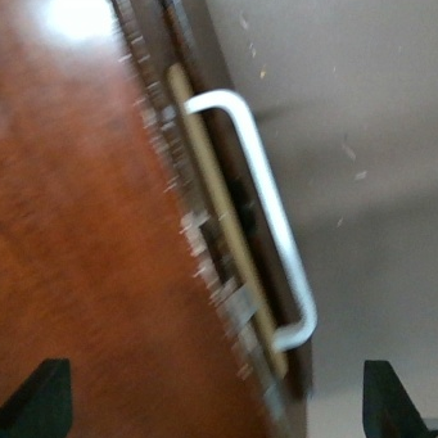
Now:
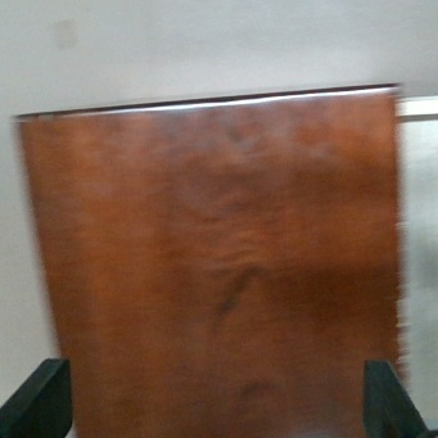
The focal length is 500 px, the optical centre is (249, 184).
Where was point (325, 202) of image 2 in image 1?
[39, 110]
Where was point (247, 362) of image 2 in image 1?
[29, 348]
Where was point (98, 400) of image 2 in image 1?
out of view
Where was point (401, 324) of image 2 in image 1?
[196, 250]
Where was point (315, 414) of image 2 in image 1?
[134, 393]
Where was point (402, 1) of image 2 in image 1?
out of view
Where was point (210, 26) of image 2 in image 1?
out of view
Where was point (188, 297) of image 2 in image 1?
out of view
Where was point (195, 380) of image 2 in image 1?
out of view
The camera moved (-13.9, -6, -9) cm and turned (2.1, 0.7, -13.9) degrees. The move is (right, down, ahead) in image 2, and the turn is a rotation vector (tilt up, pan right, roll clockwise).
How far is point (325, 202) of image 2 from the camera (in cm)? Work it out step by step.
In image 1: (39, 110)
Lens distortion: small
Corrected for the turn = (39, 110) rotated by (-2.1, -0.7, 13.9) degrees = (55, 79)
Parallax in x = 55 − 325 = -270 px
Pixels from centre = 55 − 249 = -194 px
Depth = (focal length × move right − pixels from centre × move ahead) ÷ parallax = (500 × (-13.9) − (-194) × (-9)) ÷ (-270) = (-6950 − 1746) ÷ (-270) = -8696 ÷ (-270) = 32.2 cm
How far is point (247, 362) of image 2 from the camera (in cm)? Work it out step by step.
In image 1: (29, 348)
Lens distortion: small
Corrected for the turn = (29, 348) rotated by (-2.1, -0.7, 13.9) degrees = (-17, 310)
Parallax in x = -17 − 247 = -264 px
Pixels from centre = -17 − 249 = -266 px
Depth = (focal length × move right − pixels from centre × move ahead) ÷ parallax = (500 × (-13.9) − (-266) × (-9)) ÷ (-264) = (-6950 − 2394) ÷ (-264) = -9344 ÷ (-264) = 35.4 cm
